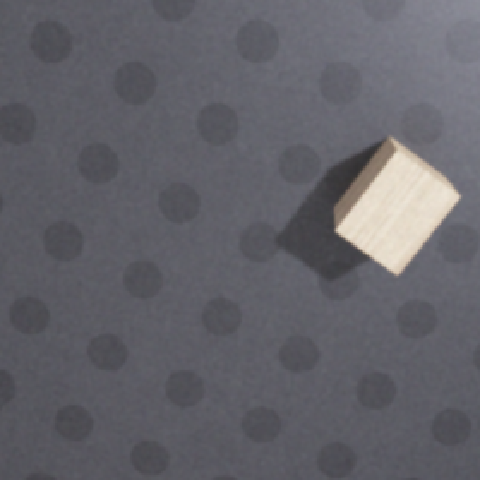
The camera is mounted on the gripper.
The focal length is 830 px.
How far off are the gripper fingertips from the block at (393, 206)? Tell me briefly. roughly 20.9 cm
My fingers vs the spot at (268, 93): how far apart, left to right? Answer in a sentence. It's 1.2 cm left.
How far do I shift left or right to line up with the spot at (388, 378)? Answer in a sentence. My estimate is 4.3 cm right.
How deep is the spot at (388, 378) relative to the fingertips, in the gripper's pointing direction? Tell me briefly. About 19.0 cm along the axis.
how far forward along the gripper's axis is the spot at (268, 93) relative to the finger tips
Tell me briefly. The spot at (268, 93): 23.7 cm.
